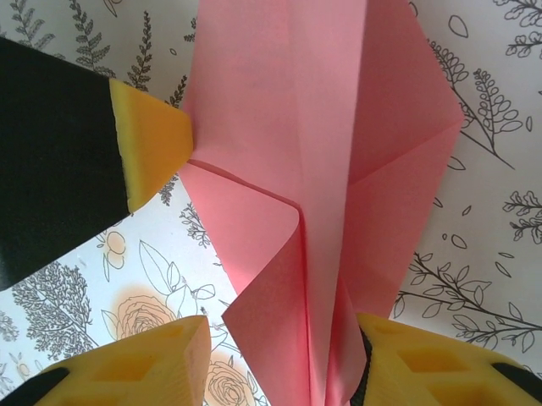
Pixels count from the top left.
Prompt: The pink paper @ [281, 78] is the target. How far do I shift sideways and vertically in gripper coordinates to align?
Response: Right: 0.1 in, then up: 2.5 in.

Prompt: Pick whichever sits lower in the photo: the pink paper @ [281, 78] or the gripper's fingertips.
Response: The gripper's fingertips.

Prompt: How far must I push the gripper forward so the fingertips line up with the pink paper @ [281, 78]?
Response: 1.7 in.

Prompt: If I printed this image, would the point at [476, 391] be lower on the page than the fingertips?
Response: Yes.

